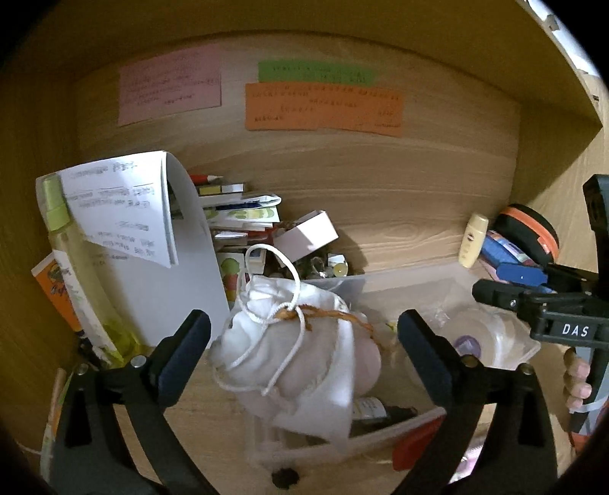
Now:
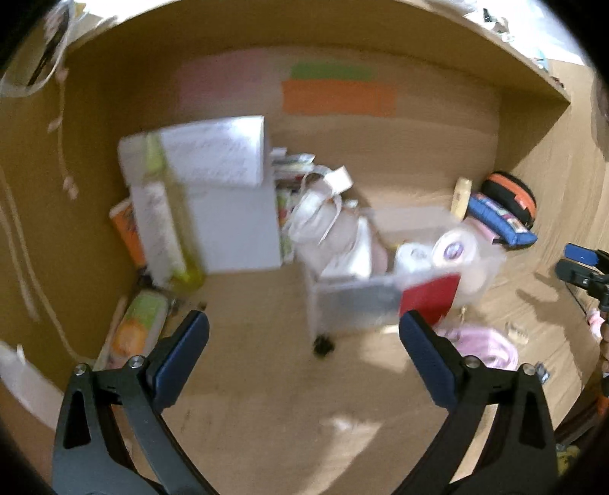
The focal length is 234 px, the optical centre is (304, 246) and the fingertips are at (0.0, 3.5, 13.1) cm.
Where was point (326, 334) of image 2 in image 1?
[287, 467]
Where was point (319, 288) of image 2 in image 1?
[264, 457]
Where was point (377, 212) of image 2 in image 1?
[369, 278]
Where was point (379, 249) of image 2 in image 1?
[370, 345]
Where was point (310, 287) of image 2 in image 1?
[251, 455]
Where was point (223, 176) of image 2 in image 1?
[128, 243]
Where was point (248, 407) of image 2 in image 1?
out of view
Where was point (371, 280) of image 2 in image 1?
[351, 441]
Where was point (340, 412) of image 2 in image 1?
out of view
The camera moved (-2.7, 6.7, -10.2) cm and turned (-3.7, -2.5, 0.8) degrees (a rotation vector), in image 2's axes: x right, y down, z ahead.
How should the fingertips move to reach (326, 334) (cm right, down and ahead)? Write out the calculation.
Same point in image 1: (287, 467)
Lens distortion: too large to triangulate
Estimated depth ≈ 22.8 cm
Right of the camera ≈ 2.2 cm
Down from the camera ≈ 9.1 cm
From the fingertips = (right, down, depth) - fingertips = (2.2, 9.1, 22.8) - (0.0, 3.5, 13.1) = (2.2, 5.6, 9.7) cm
Between the fingers? no
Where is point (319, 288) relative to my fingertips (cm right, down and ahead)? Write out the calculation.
Same point in image 1: (264, 457)
Lens distortion: too large to triangulate
Estimated depth ≈ 18.8 cm
Right of the camera = (x - centre x) * depth / focal length = (319 - 304) * 18.8 / 234 = 1.2 cm
Down from the camera = (y - centre y) * depth / focal length = (288 - 246) * 18.8 / 234 = 3.4 cm
From the fingertips = (right, down, depth) - fingertips = (1.2, 3.4, 18.8) - (0.0, 3.5, 13.1) = (1.2, -0.1, 5.7) cm
Between the fingers? no
